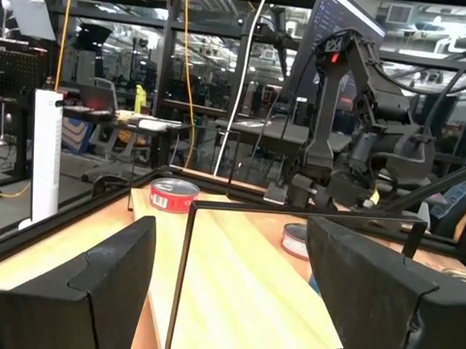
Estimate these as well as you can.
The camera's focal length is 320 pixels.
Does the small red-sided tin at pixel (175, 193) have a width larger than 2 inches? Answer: Yes
